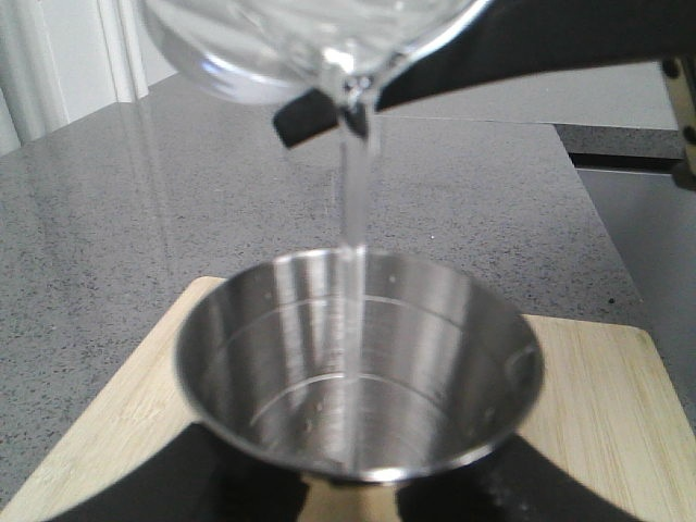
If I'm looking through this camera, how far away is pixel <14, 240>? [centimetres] Looking through the camera, pixel <14, 240> is about 43.6 cm away.
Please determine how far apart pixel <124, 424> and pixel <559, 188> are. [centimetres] The distance of pixel <124, 424> from pixel <559, 188> is about 44.6 cm.
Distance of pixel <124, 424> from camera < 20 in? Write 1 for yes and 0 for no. 1
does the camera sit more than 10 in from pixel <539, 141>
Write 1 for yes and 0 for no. 1
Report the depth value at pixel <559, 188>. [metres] From the viewpoint of this photo, pixel <559, 188> is 0.536 m away.
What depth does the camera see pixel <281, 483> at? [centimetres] Along the camera's viewing axis, pixel <281, 483> is 6.8 cm out.
